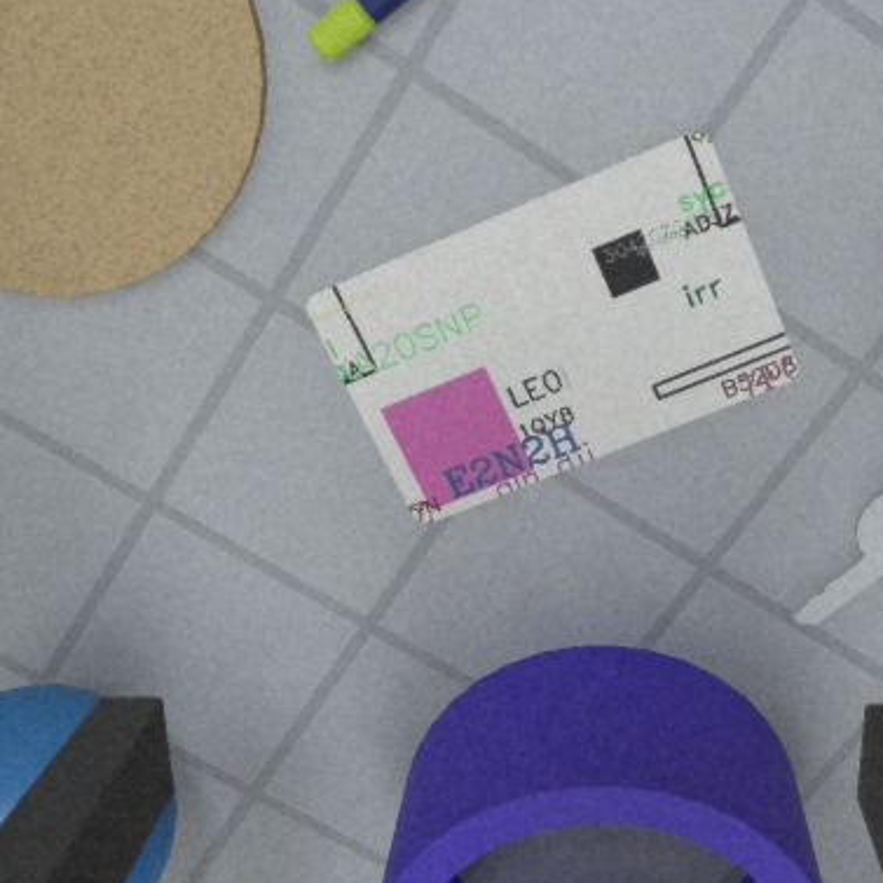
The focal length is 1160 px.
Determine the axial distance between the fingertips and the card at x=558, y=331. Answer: 3.2 inches
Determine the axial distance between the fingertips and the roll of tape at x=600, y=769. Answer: 1.6 inches
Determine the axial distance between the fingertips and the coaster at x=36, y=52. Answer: 3.1 inches
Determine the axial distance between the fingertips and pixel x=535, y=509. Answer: 3.3 inches
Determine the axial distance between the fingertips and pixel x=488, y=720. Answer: 2.6 inches
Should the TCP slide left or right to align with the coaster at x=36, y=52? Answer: left
